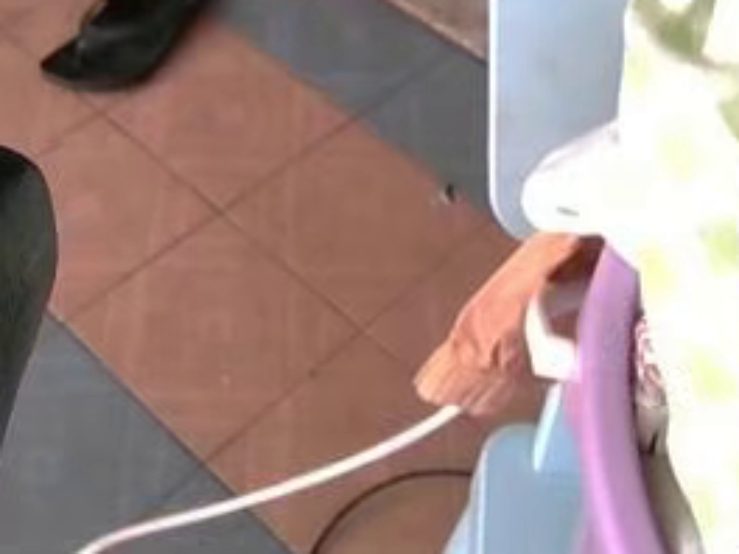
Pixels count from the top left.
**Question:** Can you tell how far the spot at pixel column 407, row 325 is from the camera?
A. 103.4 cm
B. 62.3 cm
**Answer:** A

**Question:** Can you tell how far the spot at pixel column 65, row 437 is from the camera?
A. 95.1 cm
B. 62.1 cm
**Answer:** A

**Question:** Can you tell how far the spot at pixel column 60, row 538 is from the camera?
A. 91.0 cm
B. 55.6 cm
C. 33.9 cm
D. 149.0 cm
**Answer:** A

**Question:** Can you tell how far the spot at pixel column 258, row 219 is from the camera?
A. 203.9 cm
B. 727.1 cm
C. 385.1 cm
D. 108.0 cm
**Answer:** D

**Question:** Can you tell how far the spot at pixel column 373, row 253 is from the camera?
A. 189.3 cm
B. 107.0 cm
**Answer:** B

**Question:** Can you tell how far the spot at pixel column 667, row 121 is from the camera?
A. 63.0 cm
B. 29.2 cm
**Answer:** B

